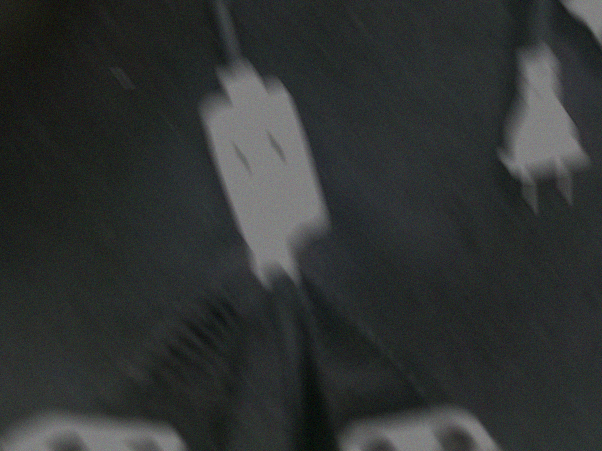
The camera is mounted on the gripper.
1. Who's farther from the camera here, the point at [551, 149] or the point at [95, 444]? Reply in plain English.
My answer is the point at [551, 149].
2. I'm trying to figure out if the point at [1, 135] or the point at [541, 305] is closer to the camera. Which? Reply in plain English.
It's the point at [1, 135].
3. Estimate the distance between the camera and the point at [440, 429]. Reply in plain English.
The camera is 0.077 metres from the point at [440, 429].
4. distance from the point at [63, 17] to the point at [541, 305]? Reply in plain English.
The distance is about 0.203 metres.
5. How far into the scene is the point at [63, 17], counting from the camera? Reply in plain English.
Maybe 0.147 metres.
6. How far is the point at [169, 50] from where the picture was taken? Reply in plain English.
It's roughly 0.152 metres from the lens.
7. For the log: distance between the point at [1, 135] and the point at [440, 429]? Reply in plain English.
Looks like 0.160 metres.
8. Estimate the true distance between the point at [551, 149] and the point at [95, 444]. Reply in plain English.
Straight line: 0.155 metres.
